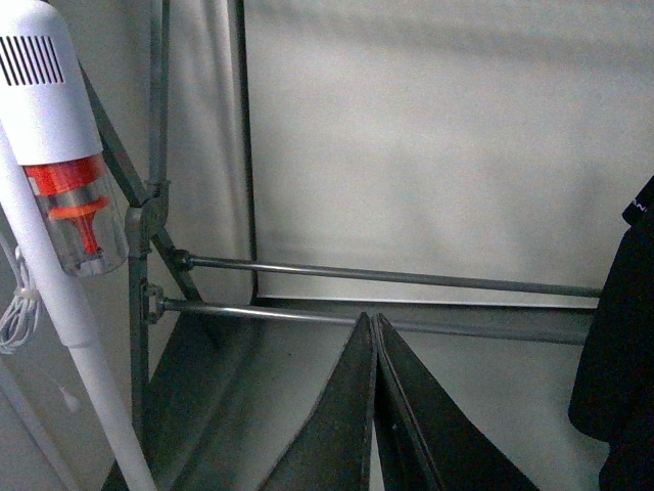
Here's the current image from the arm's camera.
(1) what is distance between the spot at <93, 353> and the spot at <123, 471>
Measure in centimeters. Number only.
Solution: 25.5
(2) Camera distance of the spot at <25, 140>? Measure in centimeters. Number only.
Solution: 45.6
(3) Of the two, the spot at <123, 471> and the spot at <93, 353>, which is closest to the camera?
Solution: spot at <93, 353>
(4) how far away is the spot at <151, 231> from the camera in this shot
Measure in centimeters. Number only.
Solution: 84.0
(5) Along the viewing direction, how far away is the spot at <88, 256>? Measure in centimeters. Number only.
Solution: 54.0
